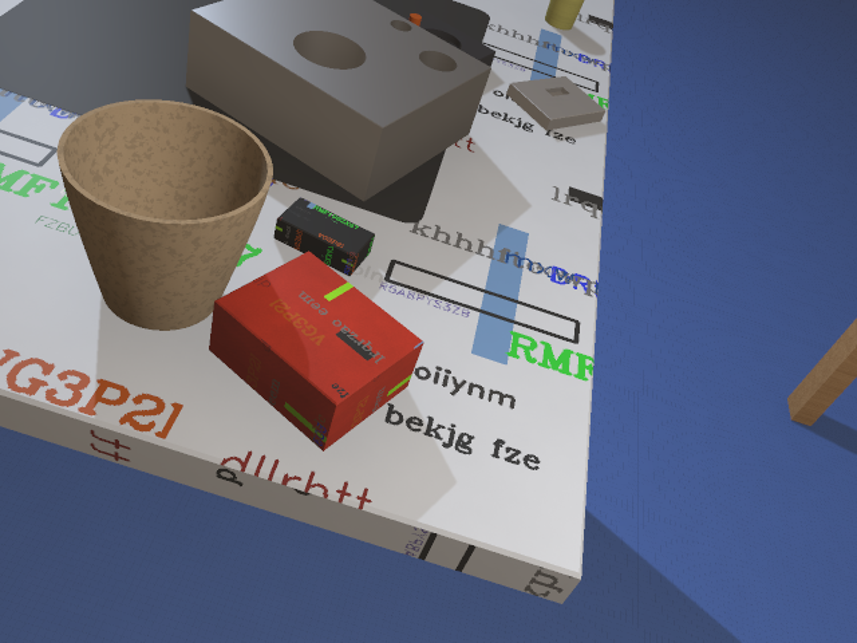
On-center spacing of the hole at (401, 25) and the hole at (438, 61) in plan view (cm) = 5.1 cm
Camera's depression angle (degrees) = 43 degrees
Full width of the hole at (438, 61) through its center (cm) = 2.9 cm
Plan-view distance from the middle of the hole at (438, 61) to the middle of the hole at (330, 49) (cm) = 8.1 cm
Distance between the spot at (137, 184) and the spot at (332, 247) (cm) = 11.5 cm
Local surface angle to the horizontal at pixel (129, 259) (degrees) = 79 degrees
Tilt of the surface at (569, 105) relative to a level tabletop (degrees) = 0 degrees
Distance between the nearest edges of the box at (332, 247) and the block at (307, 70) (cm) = 4.5 cm
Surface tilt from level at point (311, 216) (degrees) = 0 degrees
